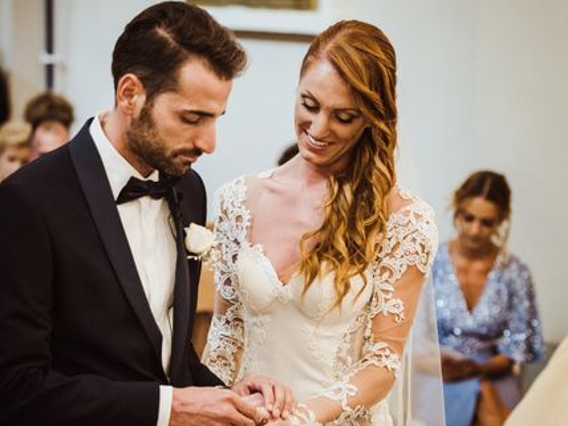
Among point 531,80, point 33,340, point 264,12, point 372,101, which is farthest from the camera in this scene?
point 264,12

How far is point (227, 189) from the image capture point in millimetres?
2862

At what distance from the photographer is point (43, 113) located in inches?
280

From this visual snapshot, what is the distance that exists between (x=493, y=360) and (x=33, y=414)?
133 inches

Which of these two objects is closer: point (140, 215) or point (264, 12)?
point (140, 215)

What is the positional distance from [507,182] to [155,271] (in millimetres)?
3460

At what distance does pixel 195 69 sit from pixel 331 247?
647mm

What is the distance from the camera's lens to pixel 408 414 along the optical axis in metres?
3.05

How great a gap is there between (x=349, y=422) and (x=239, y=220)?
1.85 feet

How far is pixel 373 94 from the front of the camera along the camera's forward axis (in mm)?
2586

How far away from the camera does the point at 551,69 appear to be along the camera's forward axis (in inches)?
211

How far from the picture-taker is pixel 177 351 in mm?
2193

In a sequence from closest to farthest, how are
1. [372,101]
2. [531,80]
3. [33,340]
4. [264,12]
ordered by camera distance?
[33,340], [372,101], [531,80], [264,12]

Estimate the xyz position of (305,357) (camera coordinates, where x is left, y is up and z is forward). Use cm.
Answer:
(-5, -35, 270)

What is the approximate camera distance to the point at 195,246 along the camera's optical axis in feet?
7.41

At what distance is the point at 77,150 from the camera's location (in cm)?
219

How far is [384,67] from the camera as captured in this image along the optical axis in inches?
103

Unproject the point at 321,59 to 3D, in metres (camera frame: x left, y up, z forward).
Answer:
(-0.09, 0.36, 2.61)

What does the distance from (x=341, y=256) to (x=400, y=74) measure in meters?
3.67

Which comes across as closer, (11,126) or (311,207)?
(311,207)

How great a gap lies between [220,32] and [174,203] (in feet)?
1.17

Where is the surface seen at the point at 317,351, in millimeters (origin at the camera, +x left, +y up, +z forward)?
(-81, -332, 2696)

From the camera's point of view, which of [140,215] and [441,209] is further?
[441,209]
